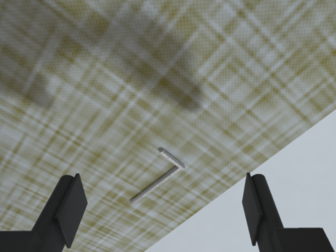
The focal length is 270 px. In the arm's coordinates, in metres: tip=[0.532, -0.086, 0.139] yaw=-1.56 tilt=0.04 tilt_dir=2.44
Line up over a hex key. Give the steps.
Hex key: pixel (163, 178)
Where the gripper would land: (172, 124)
Offset right in the image: about -0.008 m
Offset up in the image: about -0.049 m
Image right, in the arm's axes = (cos(yaw), sin(yaw)) = (cos(-1.56), sin(-1.56)) = (0.011, -1.000)
Image up, in the arm's axes = (-sin(yaw), cos(yaw)) = (1.000, 0.011)
Move = offset right * image right + offset up * image up = -0.008 * (0.011, -1.000) + (-0.049) * (1.000, 0.011) = (-0.049, 0.007) m
New position = tip + move = (0.532, -0.086) + (-0.049, 0.007) = (0.483, -0.079) m
Length of the move = sqrt((-0.049)^2 + 0.007^2) = 0.049 m
Lined up already (within 0.02 m)? 0.049 >= 0.02, so no
